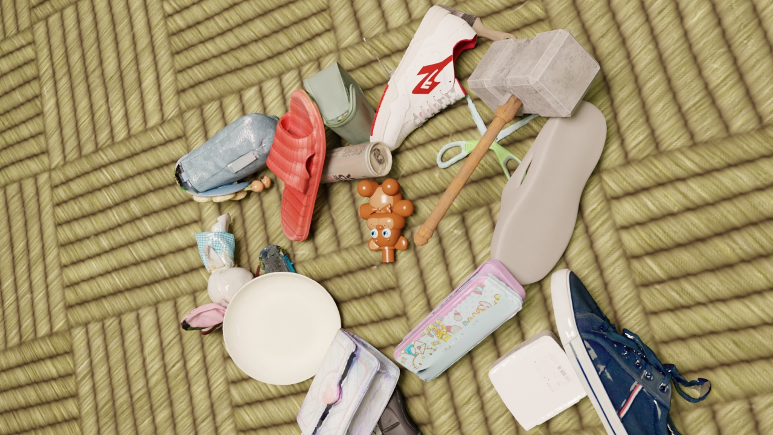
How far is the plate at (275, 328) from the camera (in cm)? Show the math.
Opposite edges: (222, 328), (341, 328)
Physical size parallel to the image plane ≈ 18.8 cm
Apparent size = 341 − 222 = 119 px
Focal length ≈ 550 px
Depth = focal length × physical size / apparent size = 550 × 18.8 / 119 = 86.9 cm
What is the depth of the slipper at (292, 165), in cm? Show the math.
Opposite edges: (309, 97), (283, 230)
Physical size parallel to the image plane ≈ 21.1 cm
Apparent size = √((309 − 283)² + (230 − 97)²) = 136 px
Depth = focal length × physical size / apparent size = 550 × 21.1 / 136 = 85.3 cm
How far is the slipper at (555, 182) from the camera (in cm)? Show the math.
Opposite edges: (584, 100), (518, 281)
Physical size parallel to the image plane ≈ 27.3 cm
Apparent size = √((584 − 518)² + (281 − 100)²) = 193 px
Depth = focal length × physical size / apparent size = 550 × 27.3 / 193 = 77.8 cm
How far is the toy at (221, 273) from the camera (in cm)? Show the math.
Opposite edges: (226, 213), (206, 334)
Physical size parallel to the image plane ≈ 20.6 cm
Apparent size = √((226 − 206)² + (334 − 213)²) = 123 px
Depth = focal length × physical size / apparent size = 550 × 20.6 / 123 = 92.1 cm
